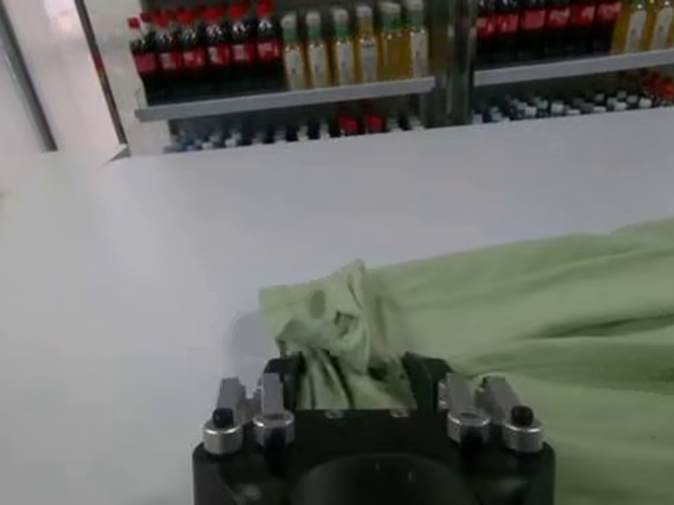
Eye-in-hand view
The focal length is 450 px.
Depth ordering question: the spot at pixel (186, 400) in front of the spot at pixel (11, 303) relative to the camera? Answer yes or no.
Yes
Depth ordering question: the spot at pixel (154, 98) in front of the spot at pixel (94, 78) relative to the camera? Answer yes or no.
Yes
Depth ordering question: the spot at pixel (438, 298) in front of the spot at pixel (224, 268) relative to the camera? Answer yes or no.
Yes
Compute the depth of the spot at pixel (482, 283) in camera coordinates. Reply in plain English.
Estimated at 291 mm.
